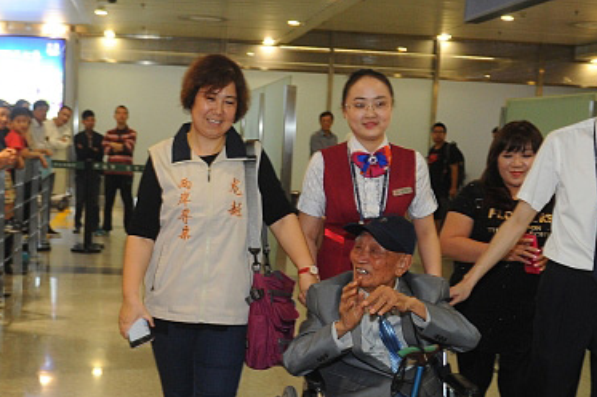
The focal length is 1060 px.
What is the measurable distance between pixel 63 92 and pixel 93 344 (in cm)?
1324

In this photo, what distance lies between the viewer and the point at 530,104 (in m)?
11.6

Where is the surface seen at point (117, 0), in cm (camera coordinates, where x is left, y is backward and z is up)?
(274, -1616, 298)

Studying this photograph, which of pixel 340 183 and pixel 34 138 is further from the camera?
pixel 34 138

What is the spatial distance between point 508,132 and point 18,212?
237 inches

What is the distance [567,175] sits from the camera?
3625 millimetres

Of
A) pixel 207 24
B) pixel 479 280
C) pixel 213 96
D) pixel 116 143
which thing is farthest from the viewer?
pixel 207 24

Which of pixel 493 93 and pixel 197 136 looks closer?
pixel 197 136

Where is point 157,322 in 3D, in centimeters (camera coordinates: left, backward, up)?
(47, -353, -42)

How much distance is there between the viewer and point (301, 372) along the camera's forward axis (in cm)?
313

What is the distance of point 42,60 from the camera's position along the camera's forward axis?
62.3 ft

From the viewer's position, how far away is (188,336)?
11.5 ft

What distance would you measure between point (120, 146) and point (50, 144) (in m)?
1.54

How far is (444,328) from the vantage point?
10.2 ft

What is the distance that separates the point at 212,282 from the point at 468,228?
1.39 meters

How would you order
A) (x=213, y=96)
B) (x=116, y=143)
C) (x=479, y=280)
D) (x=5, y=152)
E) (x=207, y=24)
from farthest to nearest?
(x=207, y=24) → (x=116, y=143) → (x=5, y=152) → (x=479, y=280) → (x=213, y=96)

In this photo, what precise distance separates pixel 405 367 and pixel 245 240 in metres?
0.71

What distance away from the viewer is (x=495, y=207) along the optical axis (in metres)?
4.44

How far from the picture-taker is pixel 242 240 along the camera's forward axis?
349 centimetres

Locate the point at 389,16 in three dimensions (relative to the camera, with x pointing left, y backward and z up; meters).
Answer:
(-1.51, -18.39, 3.04)

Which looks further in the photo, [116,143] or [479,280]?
[116,143]

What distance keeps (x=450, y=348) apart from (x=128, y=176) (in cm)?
1049

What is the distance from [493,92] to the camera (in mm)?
21595
